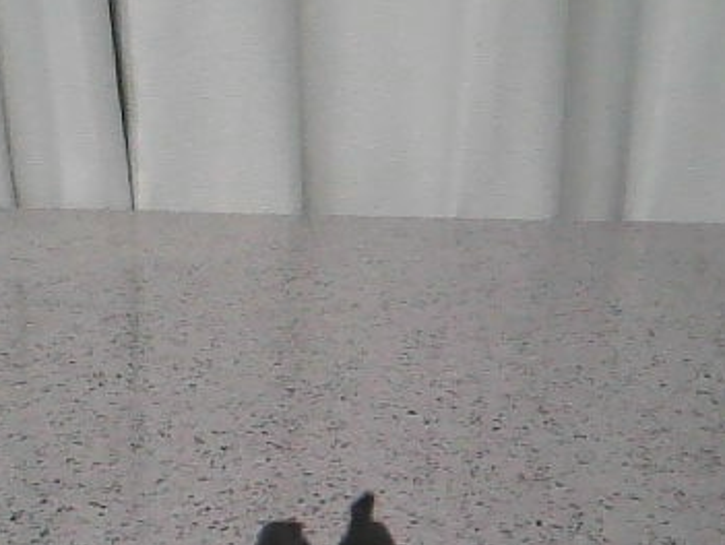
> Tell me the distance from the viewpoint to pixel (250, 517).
~311 millimetres
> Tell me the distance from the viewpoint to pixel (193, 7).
~574 millimetres
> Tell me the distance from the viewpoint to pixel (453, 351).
~435 millimetres
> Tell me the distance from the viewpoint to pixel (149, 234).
~583 millimetres
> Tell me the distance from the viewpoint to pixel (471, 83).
~591 millimetres
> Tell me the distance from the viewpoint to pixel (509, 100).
~598 millimetres
